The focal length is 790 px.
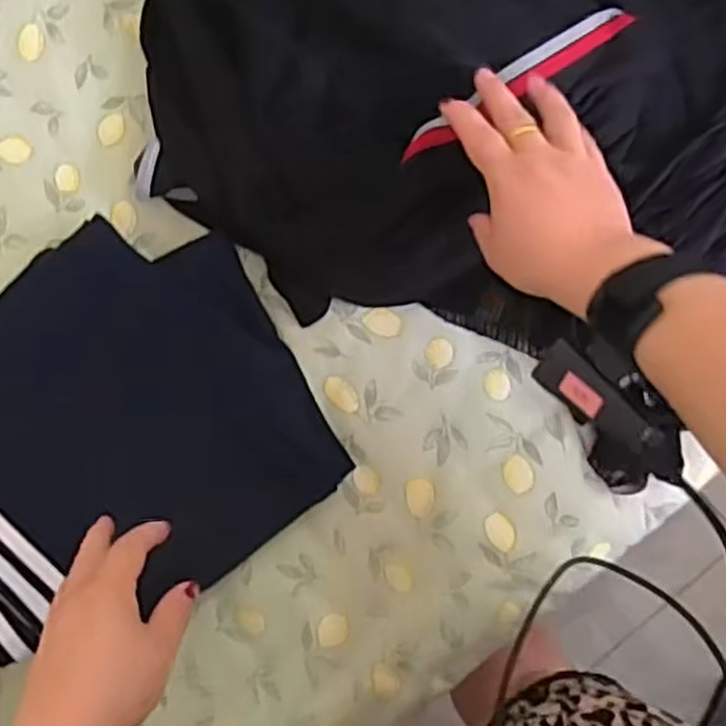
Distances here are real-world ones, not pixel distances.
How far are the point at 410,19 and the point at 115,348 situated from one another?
0.294 m

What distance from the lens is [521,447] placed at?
0.605 meters

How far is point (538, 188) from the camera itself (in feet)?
1.476

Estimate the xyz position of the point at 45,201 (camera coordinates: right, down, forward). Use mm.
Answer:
(-248, -126, 597)

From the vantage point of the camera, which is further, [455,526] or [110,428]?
[455,526]

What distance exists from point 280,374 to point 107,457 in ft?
0.436

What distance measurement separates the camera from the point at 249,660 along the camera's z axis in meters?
0.598

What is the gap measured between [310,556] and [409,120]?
0.326m

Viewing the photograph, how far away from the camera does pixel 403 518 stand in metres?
0.607

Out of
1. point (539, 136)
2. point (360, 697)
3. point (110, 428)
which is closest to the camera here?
point (539, 136)

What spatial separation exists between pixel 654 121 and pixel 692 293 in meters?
0.228

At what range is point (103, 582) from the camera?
0.438 metres

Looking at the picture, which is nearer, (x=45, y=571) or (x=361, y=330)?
(x=45, y=571)

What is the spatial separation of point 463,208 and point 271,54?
0.168 metres

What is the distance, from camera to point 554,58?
20.80 inches

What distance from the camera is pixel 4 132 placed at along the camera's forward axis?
1.943ft

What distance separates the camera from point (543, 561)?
1.973ft

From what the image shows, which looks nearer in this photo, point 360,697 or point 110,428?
point 110,428

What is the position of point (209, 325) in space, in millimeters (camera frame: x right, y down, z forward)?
(-107, -26, 544)

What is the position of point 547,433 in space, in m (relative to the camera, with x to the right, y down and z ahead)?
(0.136, 0.052, 0.604)

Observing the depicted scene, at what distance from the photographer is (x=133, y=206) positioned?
0.600 meters

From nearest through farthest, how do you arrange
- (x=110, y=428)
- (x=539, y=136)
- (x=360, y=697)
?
(x=539, y=136)
(x=110, y=428)
(x=360, y=697)

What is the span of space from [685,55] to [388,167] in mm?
237
